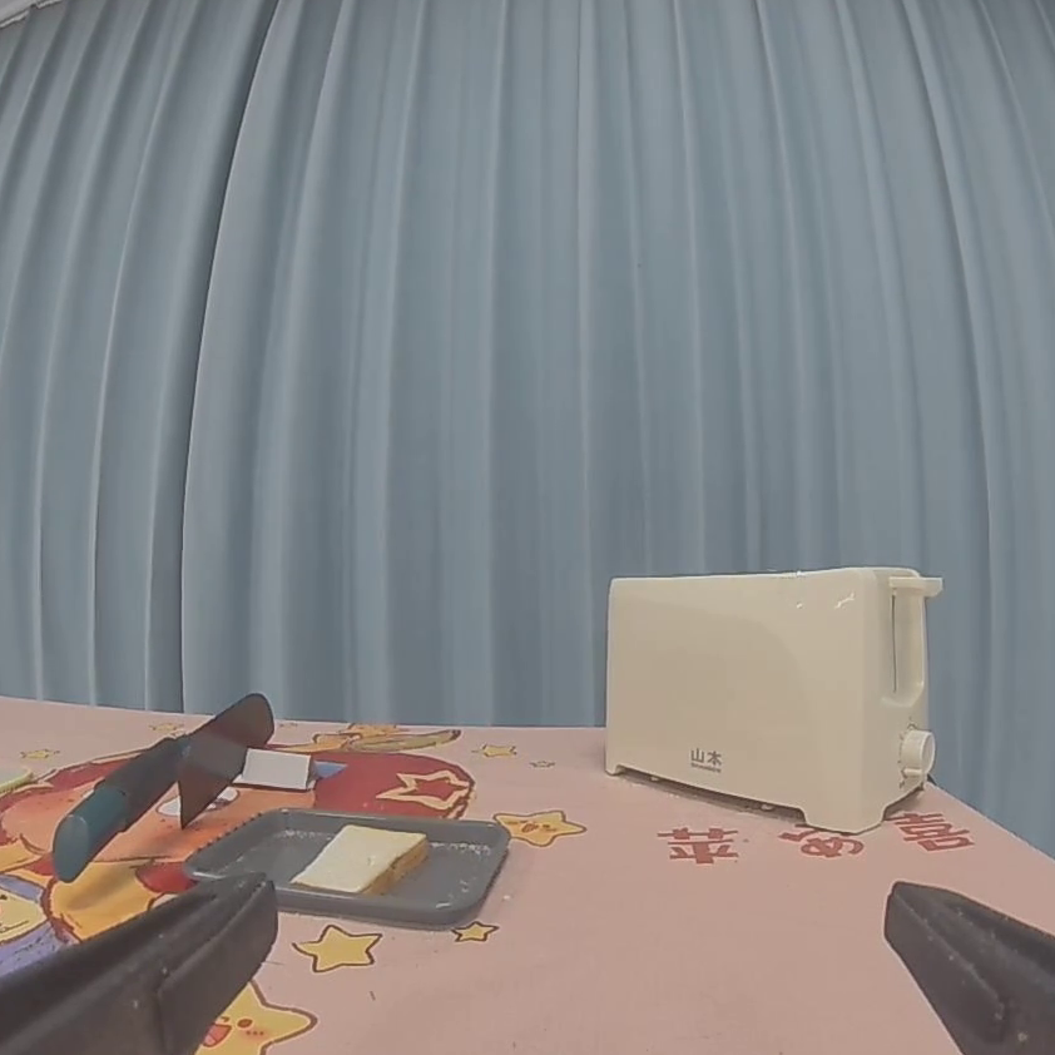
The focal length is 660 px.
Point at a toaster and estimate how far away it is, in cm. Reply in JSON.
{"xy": [782, 693], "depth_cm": 39.7}
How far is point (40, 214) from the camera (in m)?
1.269
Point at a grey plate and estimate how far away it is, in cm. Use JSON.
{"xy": [440, 893], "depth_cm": 29.3}
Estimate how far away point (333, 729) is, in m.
0.672
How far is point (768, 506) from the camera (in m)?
1.190
